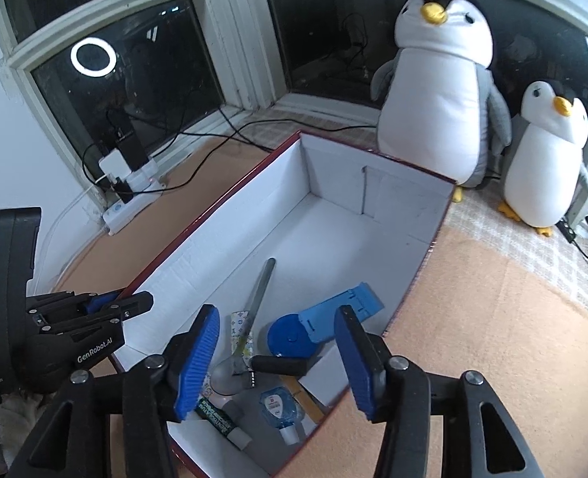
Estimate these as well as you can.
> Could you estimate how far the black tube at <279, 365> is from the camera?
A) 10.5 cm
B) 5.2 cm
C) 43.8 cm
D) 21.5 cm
D) 21.5 cm
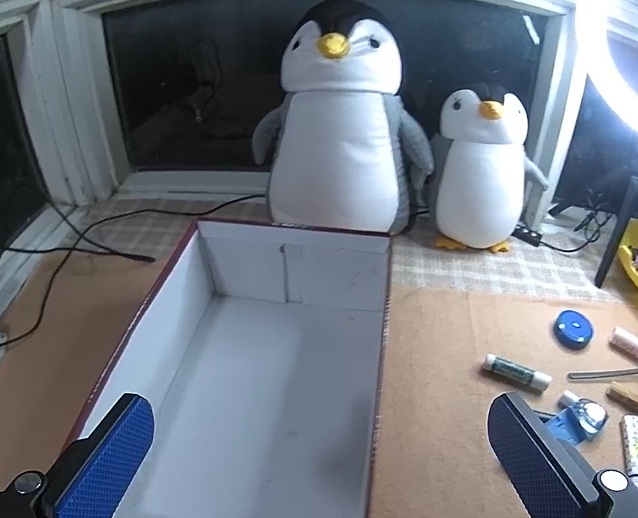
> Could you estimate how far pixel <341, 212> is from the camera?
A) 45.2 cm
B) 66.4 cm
A) 45.2 cm
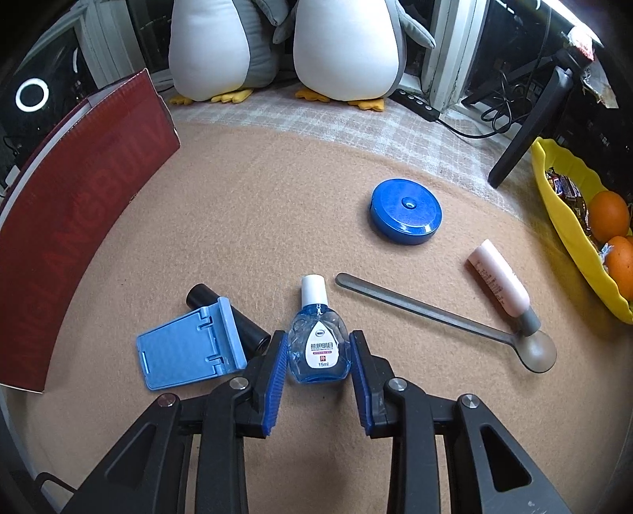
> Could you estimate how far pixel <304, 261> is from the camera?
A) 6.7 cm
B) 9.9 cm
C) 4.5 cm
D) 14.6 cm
D) 14.6 cm
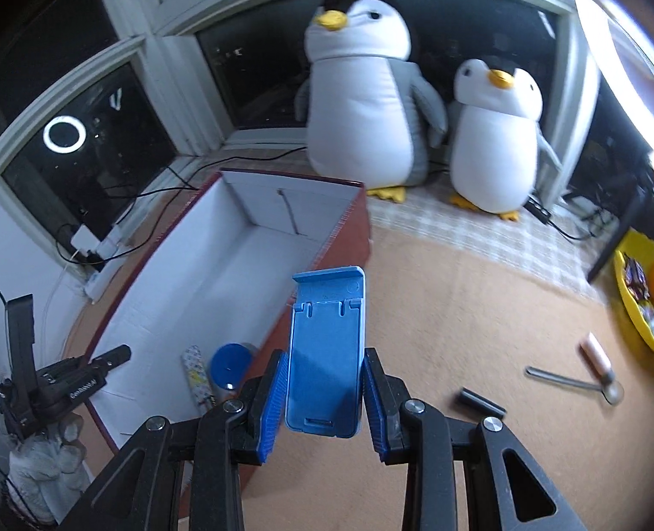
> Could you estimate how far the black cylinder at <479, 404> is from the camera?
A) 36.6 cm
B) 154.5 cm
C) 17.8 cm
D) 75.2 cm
C) 17.8 cm
